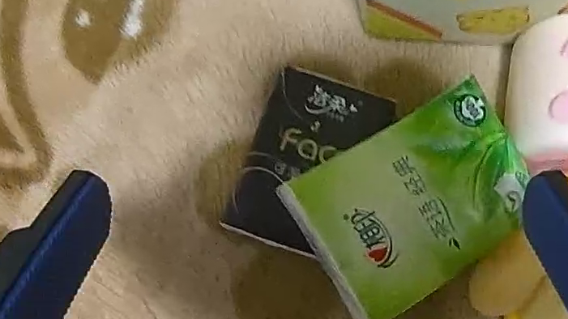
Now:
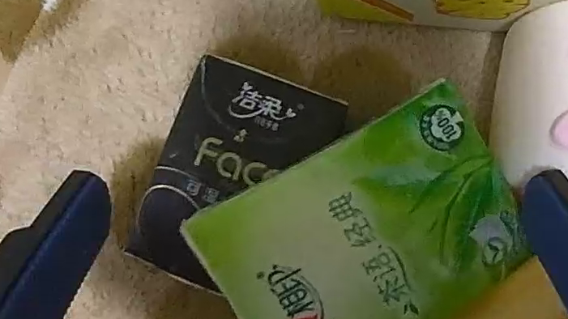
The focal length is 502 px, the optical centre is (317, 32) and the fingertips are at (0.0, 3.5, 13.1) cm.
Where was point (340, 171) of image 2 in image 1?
[398, 141]
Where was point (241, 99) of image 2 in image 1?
[315, 98]
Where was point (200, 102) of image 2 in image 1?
[282, 102]
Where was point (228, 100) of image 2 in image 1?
[305, 100]
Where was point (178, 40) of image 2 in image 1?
[252, 58]
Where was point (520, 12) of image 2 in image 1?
[523, 27]
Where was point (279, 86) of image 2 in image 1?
[343, 88]
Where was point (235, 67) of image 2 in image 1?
[308, 75]
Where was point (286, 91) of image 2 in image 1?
[348, 93]
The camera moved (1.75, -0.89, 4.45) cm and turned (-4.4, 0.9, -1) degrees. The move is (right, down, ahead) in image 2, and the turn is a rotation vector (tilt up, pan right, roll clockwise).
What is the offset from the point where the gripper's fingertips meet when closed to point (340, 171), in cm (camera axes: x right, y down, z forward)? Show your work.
Match in image 1: (398, 141)
Lens distortion: small
Without the rotation = (398, 141) rotated by (4.4, -0.9, 1) degrees = (387, 102)
Disparity in y = 102 - 171 = -69 px
Pixels from centre = 102 - 32 = 70 px
Depth = (focal length * move down - pixels from centre * move ahead) / disparity = (502 * (-0.89) - 70 * 4.45) / (-69) = (-446.78 - 311.5) / (-69) = -758.28 / (-69) = 11.0 cm
Right of the camera = (x - centre x) * depth / focal length = (340 - 317) * 11.0 / 502 = 0.5 cm
Down from the camera = (y - centre y) * depth / focal length = (171 - 32) * 11.0 / 502 = 3.0 cm
From the fingertips = (right, down, depth) - fingertips = (0.5, 3.0, 11.0) - (0.0, 3.5, 13.1) = (0.5, -0.5, -2.1) cm
Between the fingers? yes
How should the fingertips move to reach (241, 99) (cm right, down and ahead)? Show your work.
Match in image 1: (315, 98)
Lens distortion: small
Without the rotation = (315, 98) rotated by (4.4, -0.9, 1) degrees = (306, 59)
Disparity in x = 306 - 241 = 65 px
Pixels from centre = 306 - 317 = -11 px
Depth = (focal length * move right - pixels from centre * move ahead) / disparity = (502 * 1.75 - (-11) * 4.45) / 65 = (878.5 - (-48.95)) / 65 = 927.45 / 65 = 14.3 cm
Right of the camera = (x - centre x) * depth / focal length = (241 - 317) * 14.3 / 502 = -2.2 cm
Down from the camera = (y - centre y) * depth / focal length = (99 - 32) * 14.3 / 502 = 1.9 cm
From the fingertips = (right, down, depth) - fingertips = (-2.2, 1.9, 14.3) - (0.0, 3.5, 13.1) = (-2.2, -1.6, 1.2) cm
Between the fingers? no
